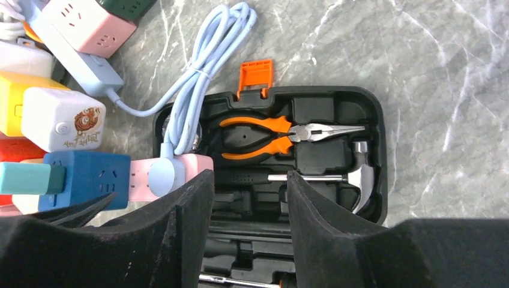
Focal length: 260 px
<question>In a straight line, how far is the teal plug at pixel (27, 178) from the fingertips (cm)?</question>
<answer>20.0 cm</answer>
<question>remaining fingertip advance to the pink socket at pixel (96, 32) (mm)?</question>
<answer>204 mm</answer>
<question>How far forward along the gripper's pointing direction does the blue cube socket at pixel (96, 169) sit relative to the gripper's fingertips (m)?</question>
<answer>0.061 m</answer>
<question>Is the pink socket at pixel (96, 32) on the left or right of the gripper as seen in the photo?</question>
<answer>Left</answer>
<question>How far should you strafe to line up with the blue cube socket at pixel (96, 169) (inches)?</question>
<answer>6.1 in to the left</answer>
